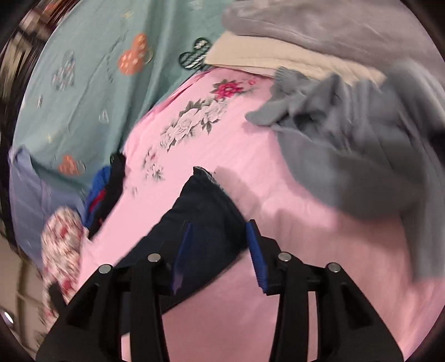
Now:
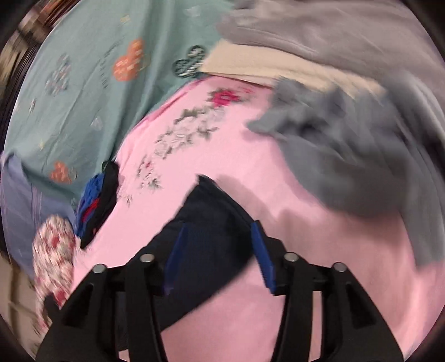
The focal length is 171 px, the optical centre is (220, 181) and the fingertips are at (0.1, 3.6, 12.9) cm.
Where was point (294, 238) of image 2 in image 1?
[287, 235]
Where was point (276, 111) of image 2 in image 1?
[276, 103]
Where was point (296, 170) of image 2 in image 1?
[292, 163]
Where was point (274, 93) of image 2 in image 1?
[275, 84]
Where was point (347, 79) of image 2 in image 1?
[349, 69]
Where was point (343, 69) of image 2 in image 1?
[345, 59]
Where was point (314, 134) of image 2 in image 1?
[312, 126]
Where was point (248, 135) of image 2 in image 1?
[247, 127]
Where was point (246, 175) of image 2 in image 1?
[242, 168]
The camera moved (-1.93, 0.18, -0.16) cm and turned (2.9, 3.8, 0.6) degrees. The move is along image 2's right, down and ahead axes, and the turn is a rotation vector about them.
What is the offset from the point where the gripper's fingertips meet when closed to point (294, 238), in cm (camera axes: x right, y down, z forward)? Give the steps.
Same point in image 1: (287, 235)
Lens distortion: too large to triangulate
Estimated depth ≈ 14.1 cm
Right of the camera ≈ 6.8 cm
Down from the camera ≈ 5.2 cm
From the fingertips = (right, down, depth) - fingertips = (6.8, 5.2, 14.1) - (0.1, 3.6, 12.9) = (6.7, 1.6, 1.2) cm
Between the fingers? no
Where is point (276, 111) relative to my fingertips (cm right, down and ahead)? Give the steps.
Same point in image 1: (276, 103)
Lens distortion: large, but it mostly cancels out here
Corrected for the turn = (276, 103) rotated by (-2.9, -3.8, -0.6) degrees = (262, 114)
Shift in x = 262 - 276 = -14 px
Pixels from centre = 262 - 220 = 42 px
Depth = (focal length × move right - pixels from centre × move ahead) / shift = (171 × (-1.93) - 42 × (-0.16)) / (-14) = (-330.03 - (-6.72)) / (-14) = -323.31 / (-14) = 23.1 cm
Right of the camera ≈ 8.4 cm
Down from the camera ≈ -10.4 cm
From the fingertips = (right, down, depth) - fingertips = (8.4, -10.4, 23.1) - (0.1, 3.6, 12.9) = (8.3, -14.0, 10.2) cm
Between the fingers? no
